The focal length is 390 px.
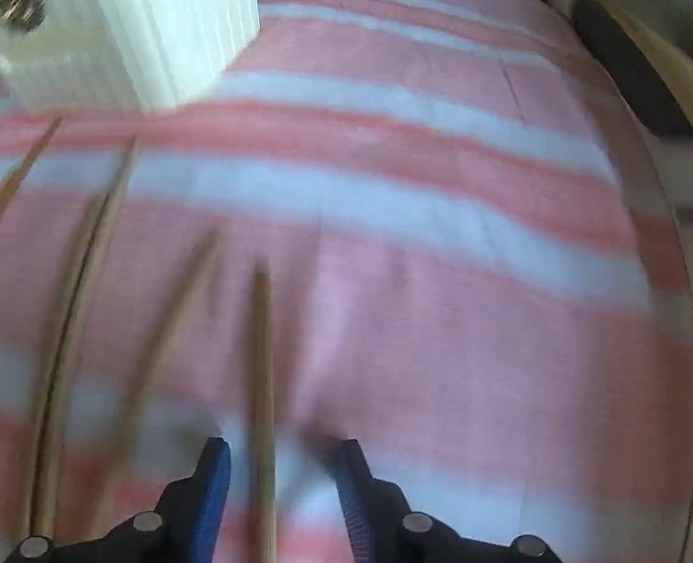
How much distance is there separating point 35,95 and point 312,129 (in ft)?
0.602

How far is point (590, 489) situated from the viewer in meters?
0.116

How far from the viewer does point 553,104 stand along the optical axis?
0.213m

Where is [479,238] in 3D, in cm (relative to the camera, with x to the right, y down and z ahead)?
(5.8, -2.0, 16.0)

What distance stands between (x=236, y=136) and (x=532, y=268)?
149mm

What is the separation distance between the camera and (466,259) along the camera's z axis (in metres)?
0.155

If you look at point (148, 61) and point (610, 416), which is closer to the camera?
point (610, 416)

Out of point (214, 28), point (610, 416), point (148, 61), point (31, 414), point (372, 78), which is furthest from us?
point (372, 78)

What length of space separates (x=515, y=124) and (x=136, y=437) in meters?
0.243

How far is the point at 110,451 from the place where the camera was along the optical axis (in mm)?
108

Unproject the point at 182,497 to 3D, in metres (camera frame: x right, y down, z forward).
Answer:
(-0.038, 0.051, 0.075)

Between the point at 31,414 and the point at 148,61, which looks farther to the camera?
the point at 148,61

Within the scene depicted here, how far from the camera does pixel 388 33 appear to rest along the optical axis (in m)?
0.238

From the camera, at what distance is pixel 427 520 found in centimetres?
7.4

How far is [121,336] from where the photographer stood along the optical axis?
128 millimetres

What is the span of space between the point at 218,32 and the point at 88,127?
0.093 metres

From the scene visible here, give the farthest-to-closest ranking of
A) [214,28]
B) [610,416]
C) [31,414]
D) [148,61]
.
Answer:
[214,28] → [148,61] → [610,416] → [31,414]

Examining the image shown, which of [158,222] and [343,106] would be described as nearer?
[158,222]

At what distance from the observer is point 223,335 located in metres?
0.132

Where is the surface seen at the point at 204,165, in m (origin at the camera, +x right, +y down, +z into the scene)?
(-0.064, -0.056, 0.167)

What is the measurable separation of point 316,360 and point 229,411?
0.034m

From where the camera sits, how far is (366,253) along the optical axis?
152 mm

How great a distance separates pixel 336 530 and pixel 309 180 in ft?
0.455
